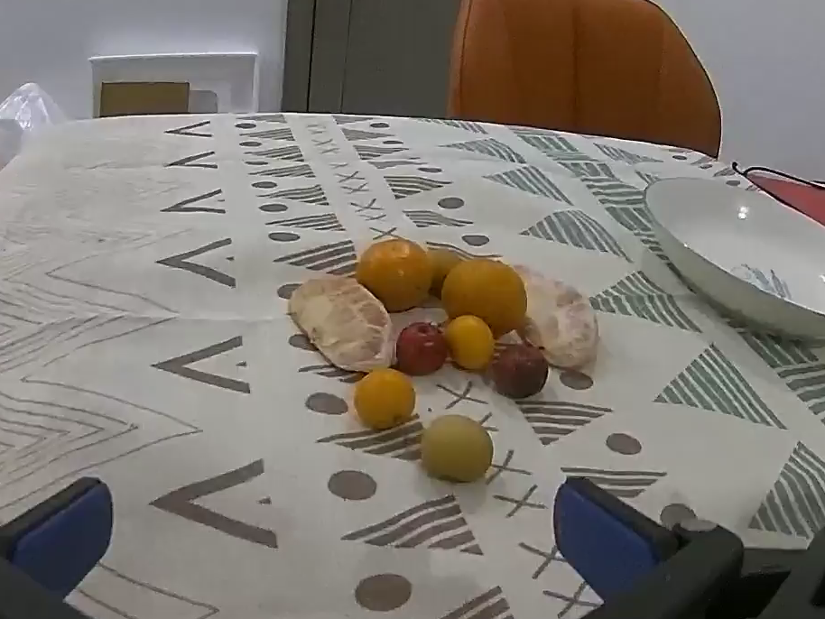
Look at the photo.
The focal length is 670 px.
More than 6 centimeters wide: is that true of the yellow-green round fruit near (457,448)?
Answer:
No.
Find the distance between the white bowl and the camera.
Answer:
About 45.9 centimeters from the camera.
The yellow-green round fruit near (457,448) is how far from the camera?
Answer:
Around 25.0 centimeters.
